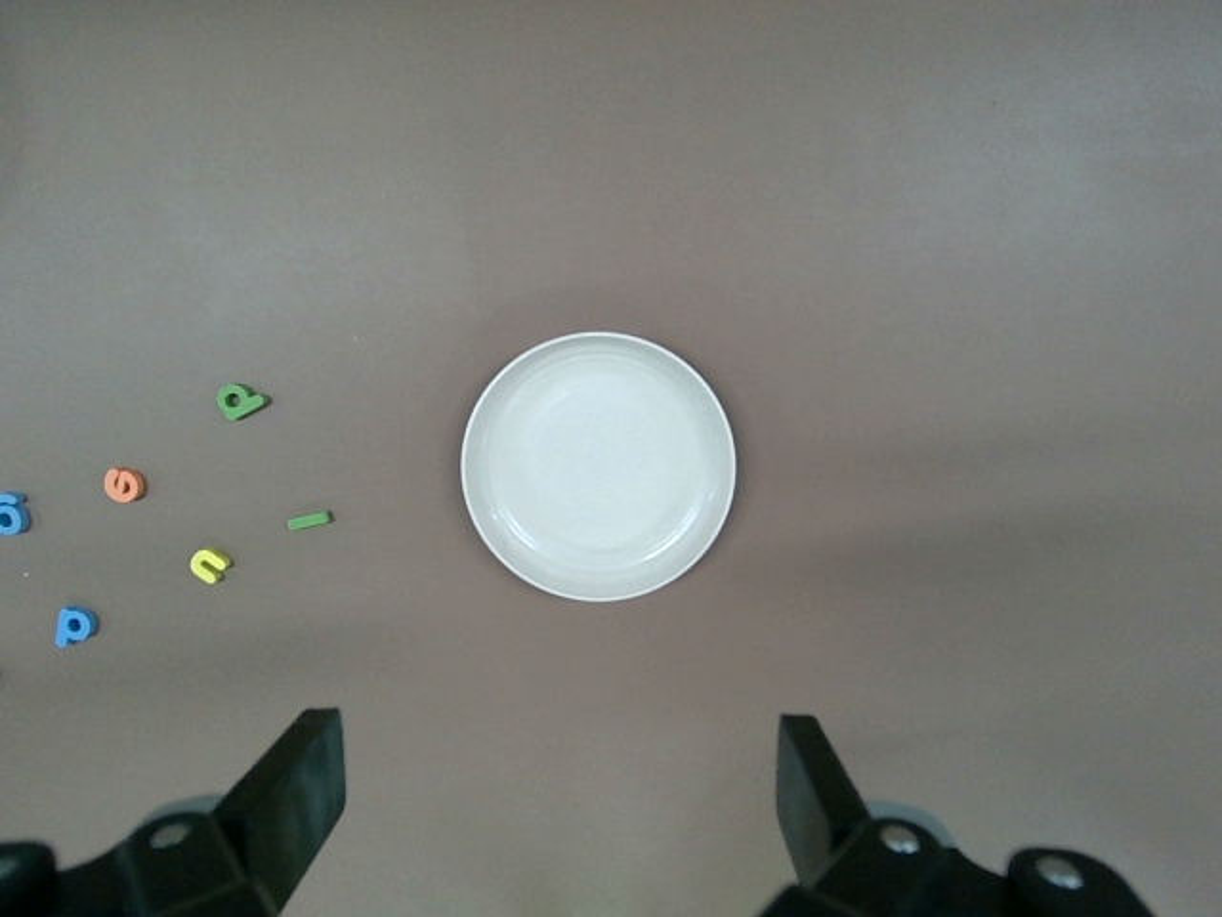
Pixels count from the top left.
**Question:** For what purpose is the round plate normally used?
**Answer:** It is normally used for serving or holding food.

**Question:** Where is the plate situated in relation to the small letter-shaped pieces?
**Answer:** To the right of them

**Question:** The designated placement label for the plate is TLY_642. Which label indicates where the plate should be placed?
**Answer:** The plate should be placed at the location labelled TLY_642.

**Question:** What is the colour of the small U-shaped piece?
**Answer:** The small U-shaped piece is yellow.

**Question:** Depth of the beige plate @ (596, 469) from the viewer in centimetres?
**Answer:** 55.4 centimetres

**Question:** From this photo, how wide is the beige plate @ (596, 469) in centimetres?
**Answer:** 19.9 centimetres

